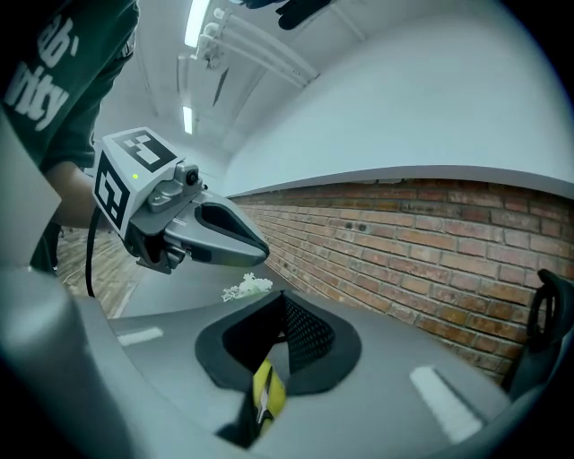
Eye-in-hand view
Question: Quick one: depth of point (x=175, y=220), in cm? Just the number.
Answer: 10.9

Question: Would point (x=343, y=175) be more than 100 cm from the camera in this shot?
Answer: Nope

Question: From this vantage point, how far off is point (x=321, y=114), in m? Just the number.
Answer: 0.813

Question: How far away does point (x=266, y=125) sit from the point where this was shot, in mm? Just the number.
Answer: 1817

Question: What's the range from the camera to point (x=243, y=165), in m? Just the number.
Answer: 2.217

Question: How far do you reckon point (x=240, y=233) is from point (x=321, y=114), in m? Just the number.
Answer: 1.105

